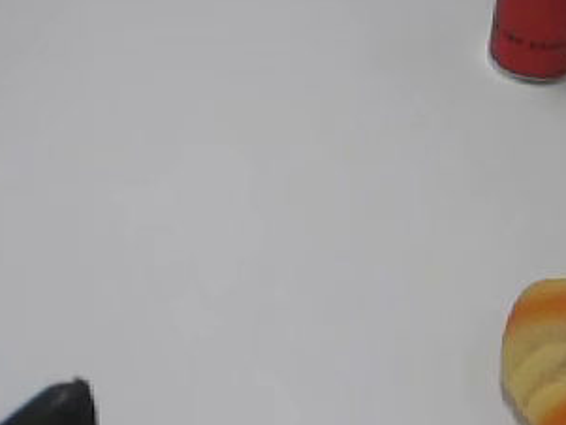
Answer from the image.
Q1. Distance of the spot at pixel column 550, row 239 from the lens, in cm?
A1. The depth is 46.7 centimeters.

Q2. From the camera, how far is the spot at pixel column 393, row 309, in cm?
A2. 44.2 centimeters, roughly.

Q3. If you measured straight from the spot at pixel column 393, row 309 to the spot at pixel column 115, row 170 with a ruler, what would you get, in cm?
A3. Somewhere around 17.8 centimeters.

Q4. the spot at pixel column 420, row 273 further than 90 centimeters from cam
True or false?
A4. false

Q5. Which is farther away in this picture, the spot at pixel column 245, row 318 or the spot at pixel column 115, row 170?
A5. The spot at pixel column 115, row 170 is deeper.

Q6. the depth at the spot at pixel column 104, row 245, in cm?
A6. Estimated at 47.9 centimeters.

